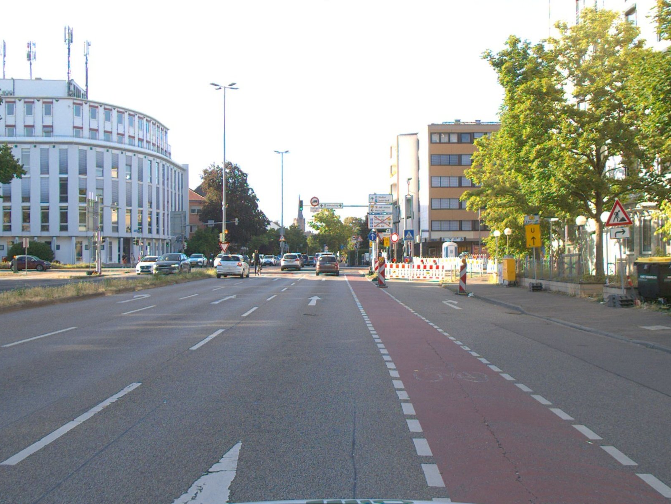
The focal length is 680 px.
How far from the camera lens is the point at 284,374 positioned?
874 centimetres

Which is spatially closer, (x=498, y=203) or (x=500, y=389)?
(x=500, y=389)

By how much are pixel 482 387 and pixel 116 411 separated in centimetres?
421

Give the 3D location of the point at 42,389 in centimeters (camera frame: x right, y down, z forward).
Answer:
(-331, 148, 761)

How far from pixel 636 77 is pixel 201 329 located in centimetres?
1007

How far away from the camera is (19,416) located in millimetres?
6307

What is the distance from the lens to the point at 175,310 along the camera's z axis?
60.8ft

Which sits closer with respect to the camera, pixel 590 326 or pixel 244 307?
pixel 590 326

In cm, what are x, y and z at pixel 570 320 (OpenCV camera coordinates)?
(596, 165, 1733)

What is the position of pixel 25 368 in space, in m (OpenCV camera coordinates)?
(-4.17, 1.49, 9.03)

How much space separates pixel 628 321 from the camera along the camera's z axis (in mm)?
16010

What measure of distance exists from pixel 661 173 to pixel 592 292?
526 centimetres

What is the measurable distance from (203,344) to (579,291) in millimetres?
16636

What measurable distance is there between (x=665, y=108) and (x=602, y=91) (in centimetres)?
1226

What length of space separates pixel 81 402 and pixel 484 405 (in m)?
4.16

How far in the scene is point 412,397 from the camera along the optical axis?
24.1 ft

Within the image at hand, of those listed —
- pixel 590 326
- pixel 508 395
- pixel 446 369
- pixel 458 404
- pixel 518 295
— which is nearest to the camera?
pixel 458 404

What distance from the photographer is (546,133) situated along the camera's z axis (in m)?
25.4

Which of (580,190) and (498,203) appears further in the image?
(498,203)

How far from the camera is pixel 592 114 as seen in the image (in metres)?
24.2

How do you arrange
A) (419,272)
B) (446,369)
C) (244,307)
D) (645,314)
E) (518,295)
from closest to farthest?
(446,369)
(645,314)
(244,307)
(518,295)
(419,272)

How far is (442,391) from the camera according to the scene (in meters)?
7.75

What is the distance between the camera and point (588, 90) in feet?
77.1
